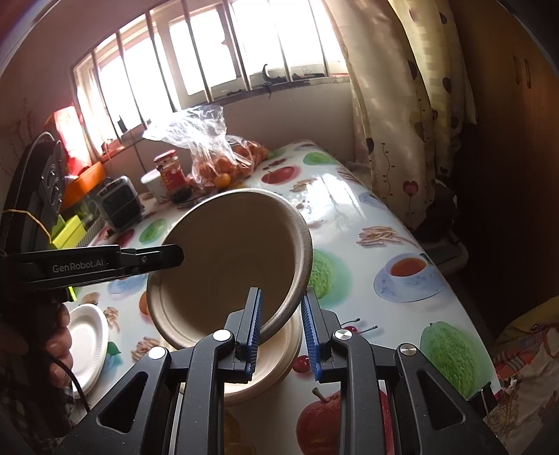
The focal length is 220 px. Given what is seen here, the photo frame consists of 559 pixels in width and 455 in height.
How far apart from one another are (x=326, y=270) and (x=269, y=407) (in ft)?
0.544

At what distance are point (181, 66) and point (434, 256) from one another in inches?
43.81

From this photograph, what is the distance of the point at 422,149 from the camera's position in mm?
392

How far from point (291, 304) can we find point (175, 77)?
87.5 cm

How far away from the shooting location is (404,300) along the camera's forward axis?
18.8cm

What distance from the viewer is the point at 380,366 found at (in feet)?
0.208

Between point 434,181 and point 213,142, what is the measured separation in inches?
24.39

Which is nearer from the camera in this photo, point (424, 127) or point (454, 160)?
point (424, 127)

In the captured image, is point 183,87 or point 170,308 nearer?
point 170,308

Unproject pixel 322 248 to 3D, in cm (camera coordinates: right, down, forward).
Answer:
(5.7, 1.4, 27.9)

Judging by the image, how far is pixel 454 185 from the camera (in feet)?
2.104

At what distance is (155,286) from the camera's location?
14.7cm

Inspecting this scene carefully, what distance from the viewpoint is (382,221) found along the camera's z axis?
28.4cm

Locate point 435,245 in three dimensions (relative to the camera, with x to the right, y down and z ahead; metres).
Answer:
(0.534, 0.023, 0.595)

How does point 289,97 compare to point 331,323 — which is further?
point 289,97

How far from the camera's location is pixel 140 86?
522 mm

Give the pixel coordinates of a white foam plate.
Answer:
(85, 340)

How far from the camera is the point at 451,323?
0.493 feet
